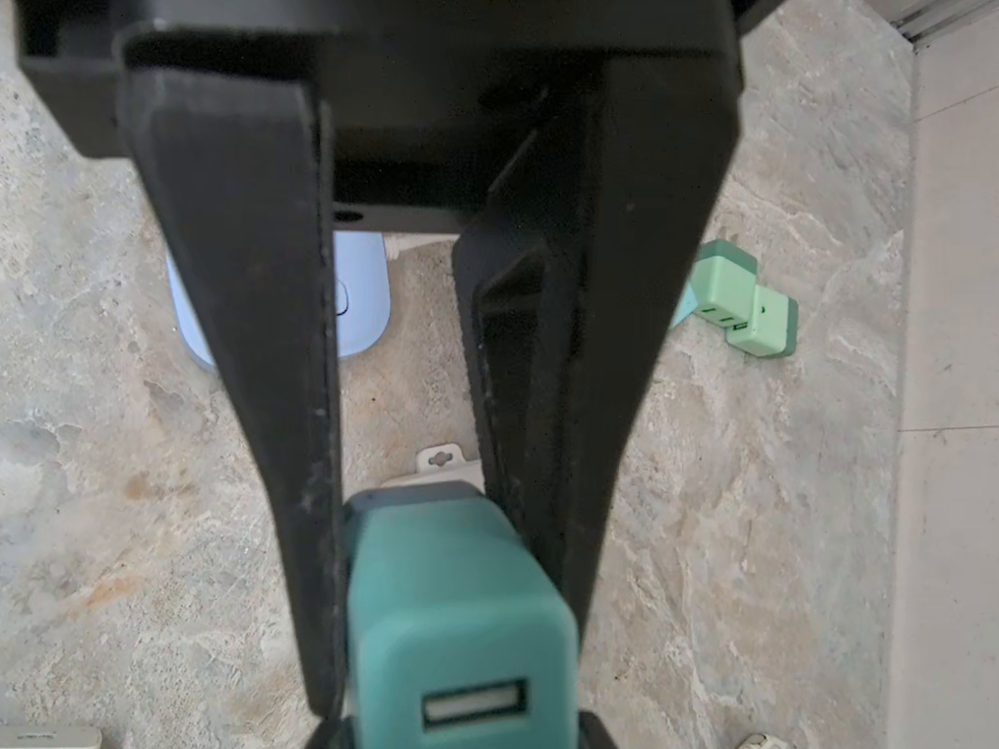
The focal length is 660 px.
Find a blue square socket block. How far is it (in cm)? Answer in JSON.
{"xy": [461, 624], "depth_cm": 7.7}
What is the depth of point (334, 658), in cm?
8.5
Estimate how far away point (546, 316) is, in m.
0.093
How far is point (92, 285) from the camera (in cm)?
30.2
